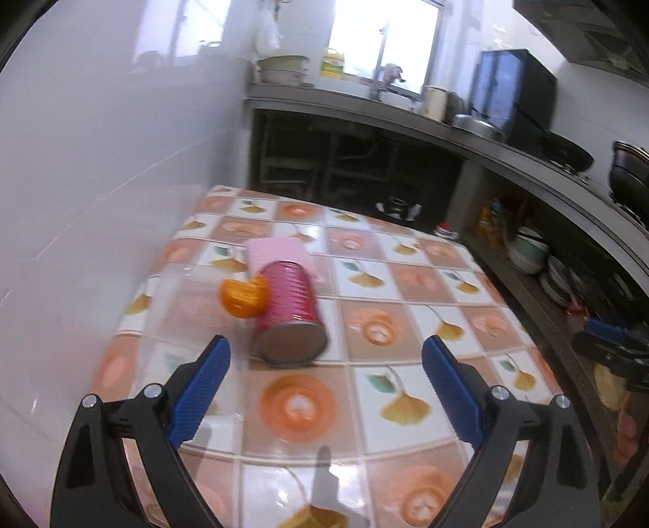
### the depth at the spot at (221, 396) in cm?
roughly 18.3 cm

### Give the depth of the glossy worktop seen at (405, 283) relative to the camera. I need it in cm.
roughly 38.0 cm

